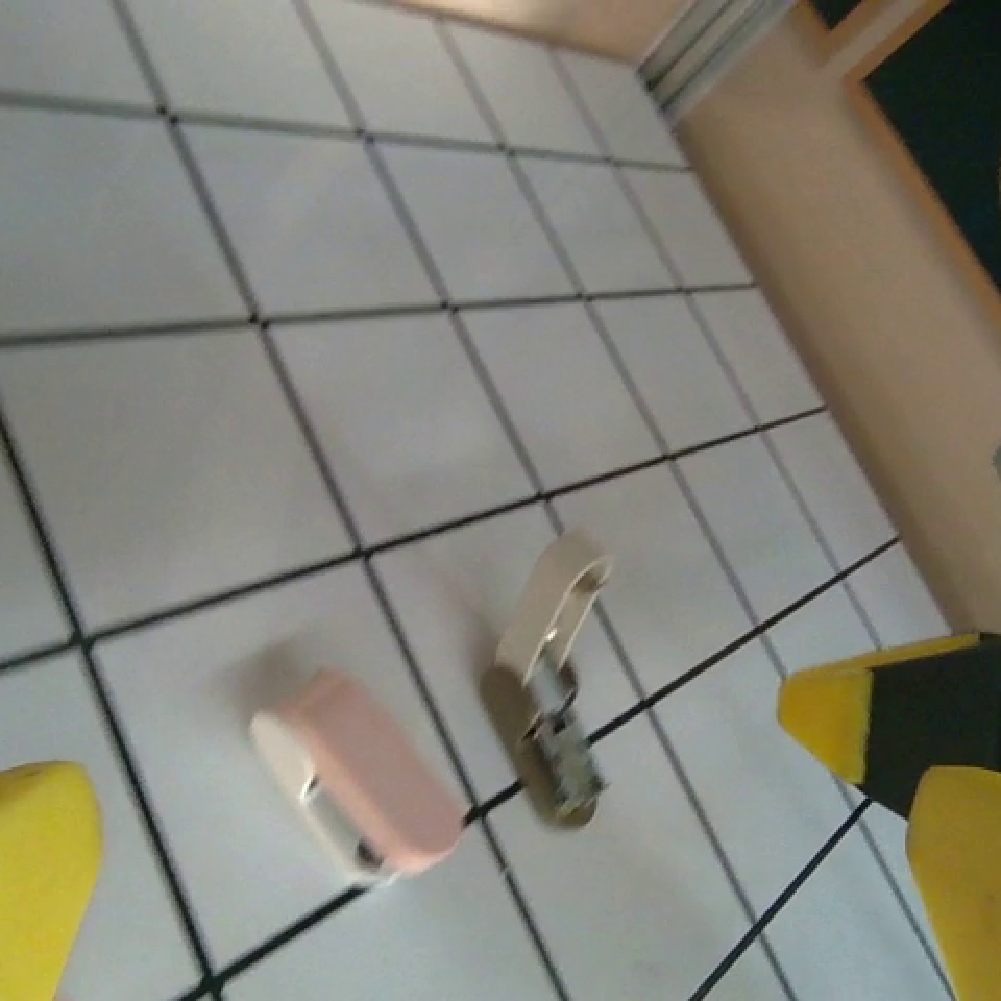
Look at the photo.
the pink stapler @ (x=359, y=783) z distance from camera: 9 in
